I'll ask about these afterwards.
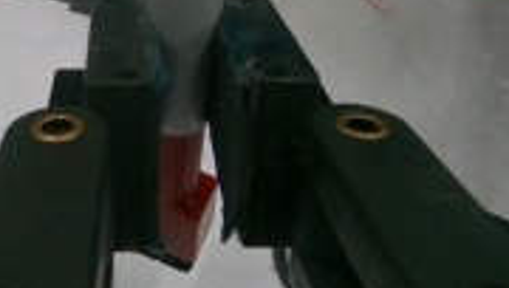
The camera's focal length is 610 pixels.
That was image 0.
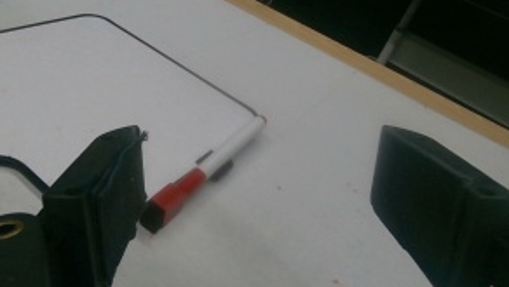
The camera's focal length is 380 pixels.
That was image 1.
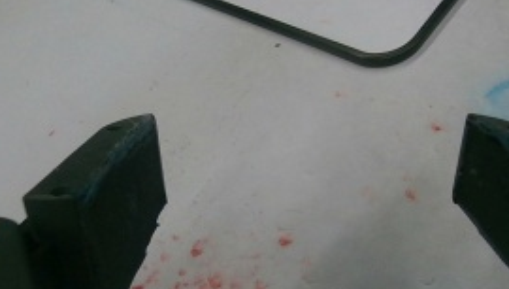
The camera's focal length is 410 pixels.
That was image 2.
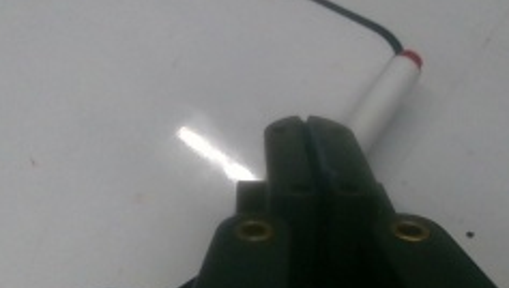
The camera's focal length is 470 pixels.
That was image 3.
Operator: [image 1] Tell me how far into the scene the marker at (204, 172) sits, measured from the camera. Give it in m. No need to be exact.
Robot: Approximately 0.22 metres.
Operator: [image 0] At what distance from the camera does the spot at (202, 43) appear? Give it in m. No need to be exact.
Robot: Approximately 0.10 metres.
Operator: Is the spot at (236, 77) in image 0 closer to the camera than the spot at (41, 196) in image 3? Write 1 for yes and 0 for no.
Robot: 1
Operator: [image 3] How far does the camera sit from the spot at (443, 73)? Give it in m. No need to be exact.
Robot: Approximately 0.16 metres.
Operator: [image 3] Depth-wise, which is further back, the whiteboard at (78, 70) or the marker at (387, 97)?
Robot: The whiteboard.
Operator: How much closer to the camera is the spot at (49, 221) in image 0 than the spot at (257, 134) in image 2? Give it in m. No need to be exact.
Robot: 0.11 metres.
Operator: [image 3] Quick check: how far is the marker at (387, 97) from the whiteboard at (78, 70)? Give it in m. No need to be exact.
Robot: Approximately 0.10 metres.
